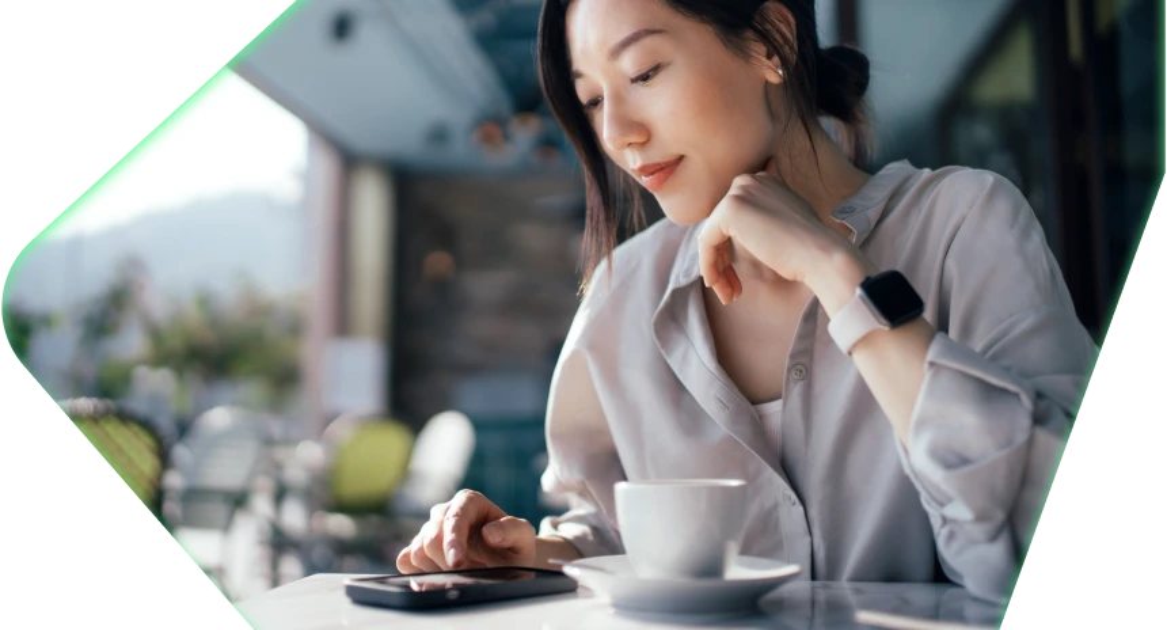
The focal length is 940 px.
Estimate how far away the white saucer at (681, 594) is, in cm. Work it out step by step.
Edge pixels: (562, 572), (800, 575)
Actual size parallel to the image plane: about 11.4 cm
Apparent size = sqrt((800 - 562)^2 + (575 - 572)^2) = 238 px
Depth = focal length * actual size / apparent size = 940 * 11.4 / 238 = 45.0 cm
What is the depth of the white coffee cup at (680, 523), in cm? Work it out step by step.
Edge pixels: (616, 517), (746, 517)
Actual size parallel to the image plane: about 6.3 cm
Apparent size = 746 - 616 = 130 px
Depth = focal length * actual size / apparent size = 940 * 6.3 / 130 = 45.6 cm
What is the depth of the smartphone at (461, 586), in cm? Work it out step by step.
Edge pixels: (347, 597), (574, 581)
Actual size parallel to the image plane: about 12.4 cm
Apparent size = sqrt((574 - 347)^2 + (597 - 581)^2) = 228 px
Depth = focal length * actual size / apparent size = 940 * 12.4 / 228 = 51.1 cm
